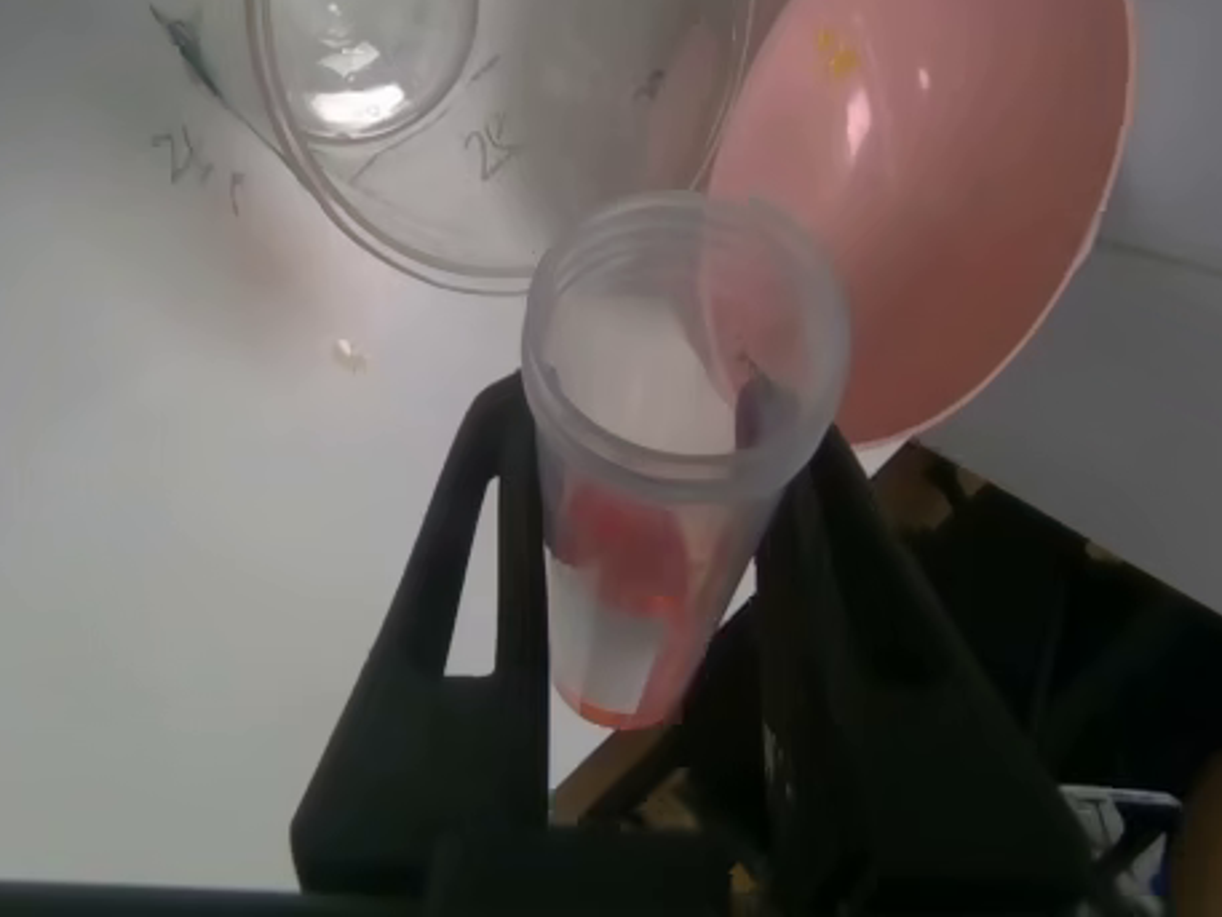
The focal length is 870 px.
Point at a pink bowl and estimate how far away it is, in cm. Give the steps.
Location: (931, 113)
Endpoints: (763, 199), (1103, 199)
Size in pixels = 1103 - 763 = 340 px
Real size ~ 10.1 cm
Distance = focal length * real size / size in pixels = 870 * 10.1 / 340 = 25.8 cm
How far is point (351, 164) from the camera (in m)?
0.22
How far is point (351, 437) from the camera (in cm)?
26.0
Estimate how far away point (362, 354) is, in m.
0.25
